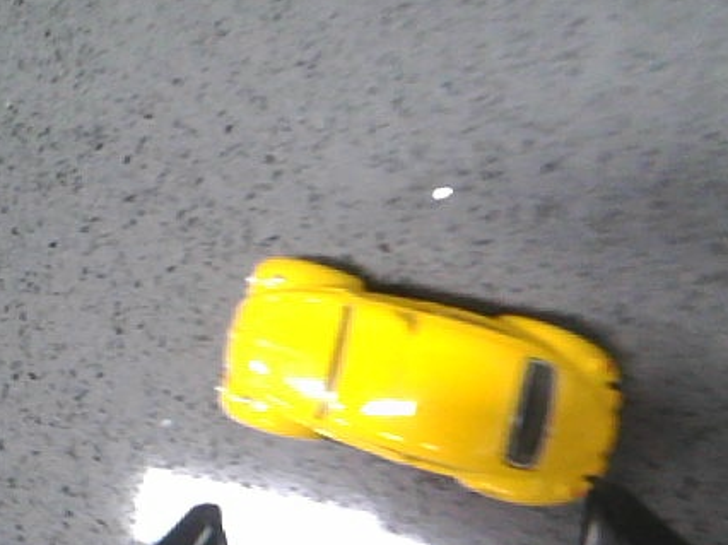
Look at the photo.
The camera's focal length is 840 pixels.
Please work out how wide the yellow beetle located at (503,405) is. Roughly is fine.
40 mm.

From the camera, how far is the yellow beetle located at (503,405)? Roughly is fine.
200 mm.

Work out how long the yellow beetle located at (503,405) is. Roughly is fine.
105 mm.

